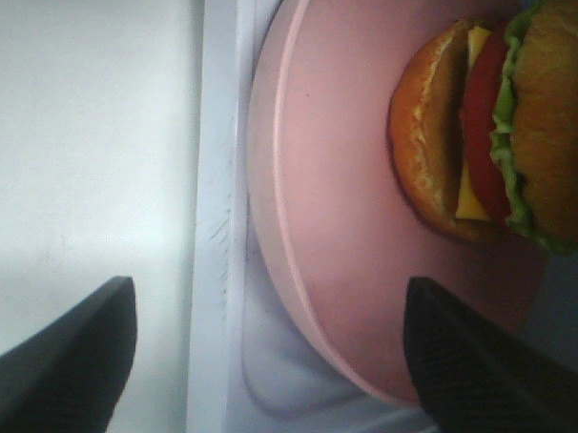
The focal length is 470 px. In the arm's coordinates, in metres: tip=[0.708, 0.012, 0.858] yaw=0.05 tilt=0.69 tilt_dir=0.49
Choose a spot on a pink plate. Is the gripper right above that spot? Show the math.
Pink plate: pixel (349, 165)
Where the gripper would land: (118, 239)
Error right in the picture: about 0.087 m
Error up in the picture: about 0.032 m
Picture right, in the arm's axes = (cos(yaw), sin(yaw)) = (cos(0.05), sin(0.05)) = (0.999, 0.050)
Picture up, in the arm's axes = (-sin(yaw), cos(yaw)) = (-0.050, 0.999)
Move = error right * picture right + error up * picture up = 0.087 * (0.999, 0.050) + 0.032 * (-0.050, 0.999) = (0.085, 0.036) m
Target = tip + move = (0.708, 0.012) + (0.085, 0.036) = (0.793, 0.048) m
Distance to move = sqrt(0.085^2 + 0.036^2) = 0.092 m
Lined up (within 0.02 m)? 0.092 >= 0.02, so no
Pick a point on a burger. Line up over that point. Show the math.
Burger: pixel (487, 138)
Where the gripper would land: (118, 239)
Error right in the picture: about 0.117 m
Error up in the picture: about 0.044 m
Picture right, in the arm's axes = (cos(yaw), sin(yaw)) = (cos(0.05), sin(0.05)) = (0.999, 0.050)
Picture up, in the arm's axes = (-sin(yaw), cos(yaw)) = (-0.050, 0.999)
Move = error right * picture right + error up * picture up = 0.117 * (0.999, 0.050) + 0.044 * (-0.050, 0.999) = (0.115, 0.050) m
Target = tip + move = (0.708, 0.012) + (0.115, 0.050) = (0.823, 0.062) m
Distance to move = sqrt(0.115^2 + 0.050^2) = 0.125 m
Lined up before moving (within 0.02 m)? 0.125 >= 0.02, so no
